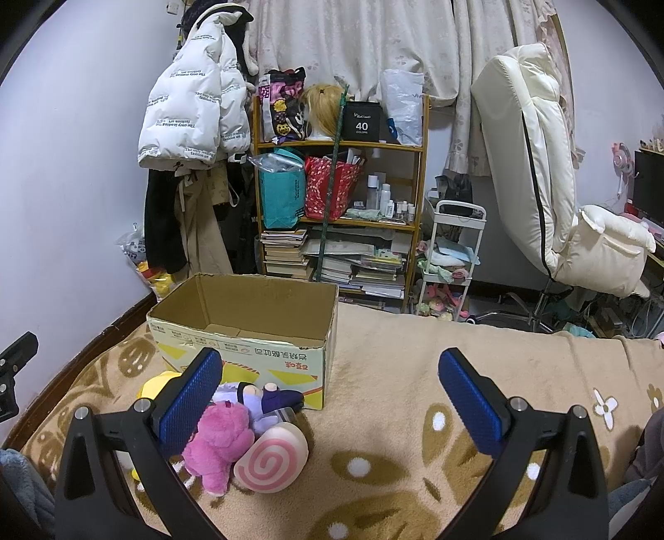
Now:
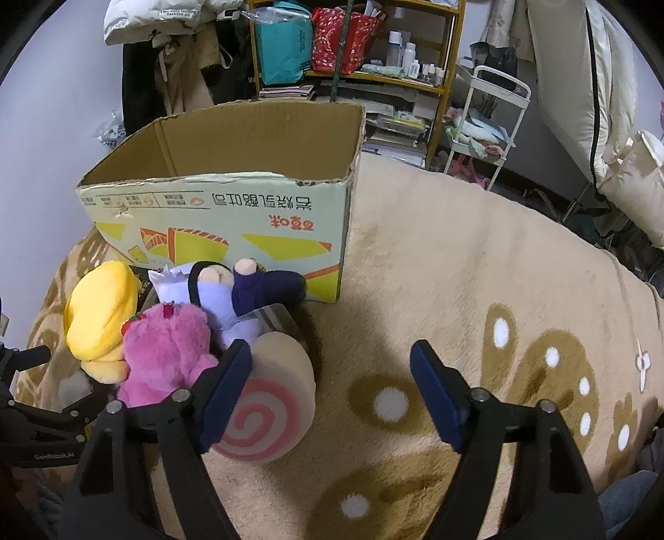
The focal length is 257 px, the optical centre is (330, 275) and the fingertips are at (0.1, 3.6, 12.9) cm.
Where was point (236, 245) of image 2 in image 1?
[264, 374]
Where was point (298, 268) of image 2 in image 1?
[299, 388]
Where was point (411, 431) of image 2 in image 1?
[373, 482]
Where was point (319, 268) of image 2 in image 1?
[311, 389]
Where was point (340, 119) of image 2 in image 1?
[323, 293]
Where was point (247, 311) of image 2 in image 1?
[270, 410]
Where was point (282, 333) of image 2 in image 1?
[290, 423]
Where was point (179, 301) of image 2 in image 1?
[231, 401]
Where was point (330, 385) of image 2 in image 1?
[319, 455]
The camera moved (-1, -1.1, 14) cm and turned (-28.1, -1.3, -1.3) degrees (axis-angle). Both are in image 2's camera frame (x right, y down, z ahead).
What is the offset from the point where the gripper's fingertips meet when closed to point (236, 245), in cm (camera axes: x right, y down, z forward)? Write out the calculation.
In image 1: (264, 374)
Lens distortion: too large to triangulate
Estimated depth: about 16.1 cm
Right of the camera: about -6.2 cm
Down from the camera: about -2.0 cm
From the fingertips = (right, down, depth) - fingertips = (-6.2, -2.0, 16.1) - (0.1, 3.6, 12.9) = (-6.3, -5.6, 3.2) cm
Between the fingers? no
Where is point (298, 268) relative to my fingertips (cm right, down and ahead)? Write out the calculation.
In image 1: (299, 388)
Lens distortion: too large to triangulate
Estimated depth: about 17.2 cm
Right of the camera = (x - centre x) * depth / focal length = (298 - 330) * 17.2 / 257 = -2.1 cm
Down from the camera = (y - centre y) * depth / focal length = (268 - 275) * 17.2 / 257 = -0.5 cm
From the fingertips = (right, down, depth) - fingertips = (-2.1, -0.5, 17.2) - (0.1, 3.6, 12.9) = (-2.2, -4.1, 4.3) cm
Between the fingers? no
